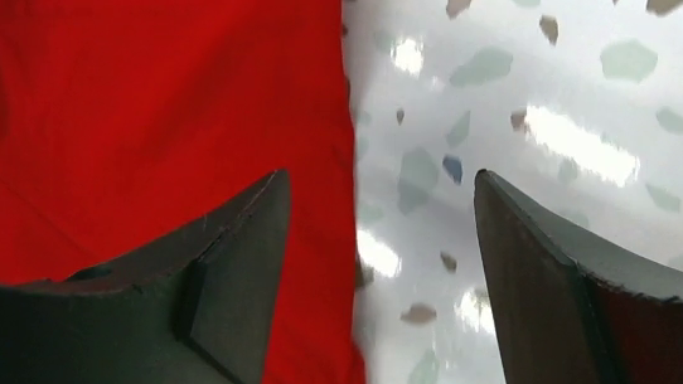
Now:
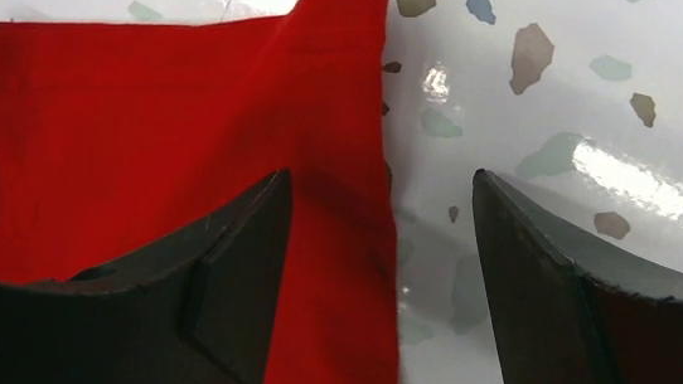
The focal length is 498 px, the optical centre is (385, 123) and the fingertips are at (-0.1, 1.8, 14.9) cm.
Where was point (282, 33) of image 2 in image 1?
out of view
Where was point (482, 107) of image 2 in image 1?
[423, 29]
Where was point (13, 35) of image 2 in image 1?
out of view
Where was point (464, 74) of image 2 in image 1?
[409, 2]
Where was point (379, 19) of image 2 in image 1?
out of view
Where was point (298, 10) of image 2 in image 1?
out of view
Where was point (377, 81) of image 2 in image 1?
[338, 9]
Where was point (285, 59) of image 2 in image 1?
out of view
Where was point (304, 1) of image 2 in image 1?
out of view
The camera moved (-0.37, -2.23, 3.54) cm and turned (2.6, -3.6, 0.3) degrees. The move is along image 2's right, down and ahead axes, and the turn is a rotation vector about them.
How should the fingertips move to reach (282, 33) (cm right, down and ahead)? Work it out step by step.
Match in image 1: out of view, so can't triangulate
Depth ≈ 14.9 cm
Right of the camera = (x - centre x) × depth / focal length = (282 - 385) × 14.9 / 498 = -3.1 cm
Down from the camera = (y - centre y) × depth / focal length = (33 - 123) × 14.9 / 498 = -2.7 cm
Offset = (right, down, depth) - fingertips = (-3.1, -2.7, 14.9) - (-0.1, 1.8, 14.9) = (-3.0, -4.5, 0.0) cm
Between the fingers? no
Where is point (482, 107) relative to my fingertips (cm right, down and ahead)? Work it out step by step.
Match in image 1: (423, 29)
Lens distortion: small
With the camera's turn undone = (423, 29) rotated by (-2.6, 3.6, -0.3) degrees = (454, 51)
Disparity in y = 51 - 107 = -56 px
Pixels from centre = 51 - 123 = -72 px
Depth = (focal length × move down - pixels from centre × move ahead) / disparity = (498 × (-2.23) - (-72) × 3.54) / (-56) = (-1110.54 - (-254.88)) / (-56) = -855.66 / (-56) = 15.3 cm
Right of the camera = (x - centre x) × depth / focal length = (482 - 385) × 15.3 / 498 = 3.0 cm
Down from the camera = (y - centre y) × depth / focal length = (107 - 123) × 15.3 / 498 = -0.5 cm
Offset = (right, down, depth) - fingertips = (3.0, -0.5, 15.3) - (-0.1, 1.8, 14.9) = (3.1, -2.3, 0.4) cm
Between the fingers? no
